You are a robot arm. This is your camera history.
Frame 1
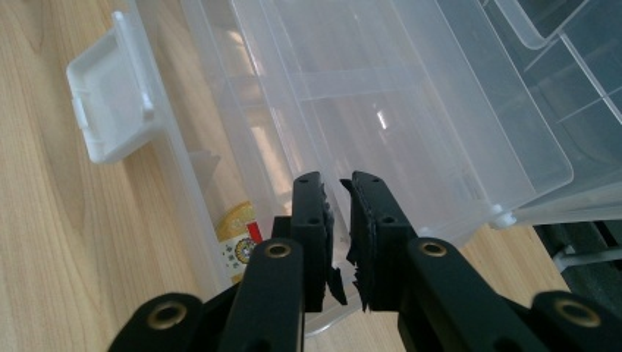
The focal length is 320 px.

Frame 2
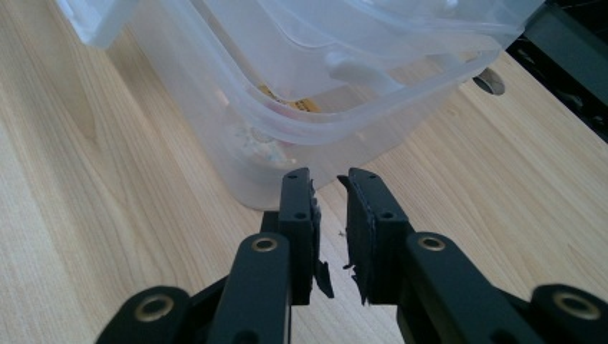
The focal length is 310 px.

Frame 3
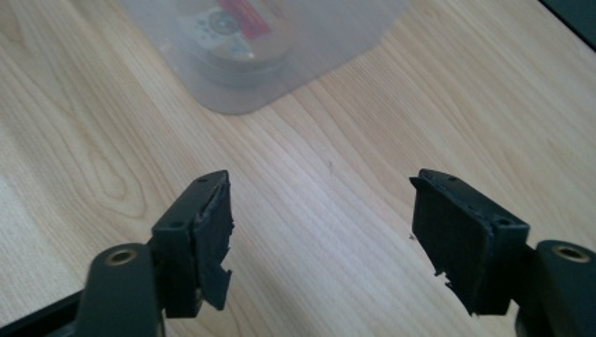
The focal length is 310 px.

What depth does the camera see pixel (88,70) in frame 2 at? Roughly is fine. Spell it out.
Twenty-two centimetres
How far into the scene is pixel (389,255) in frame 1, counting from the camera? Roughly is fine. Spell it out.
Eight centimetres
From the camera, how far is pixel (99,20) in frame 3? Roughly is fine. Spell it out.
Eighteen centimetres
